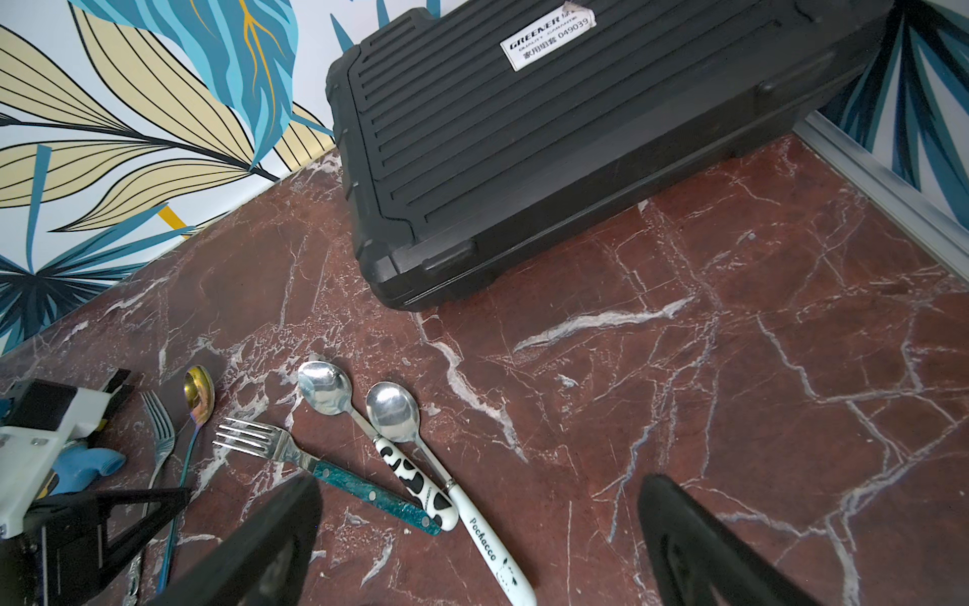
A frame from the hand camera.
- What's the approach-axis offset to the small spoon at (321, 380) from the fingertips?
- approx. 162 mm
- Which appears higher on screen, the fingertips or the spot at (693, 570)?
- the fingertips
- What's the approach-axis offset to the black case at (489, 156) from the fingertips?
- approx. 194 mm
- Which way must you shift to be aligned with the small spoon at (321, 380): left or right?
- left
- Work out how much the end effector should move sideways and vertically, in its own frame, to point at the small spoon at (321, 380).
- 132 mm left, 96 mm down
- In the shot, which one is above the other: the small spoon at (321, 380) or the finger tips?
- the small spoon at (321, 380)
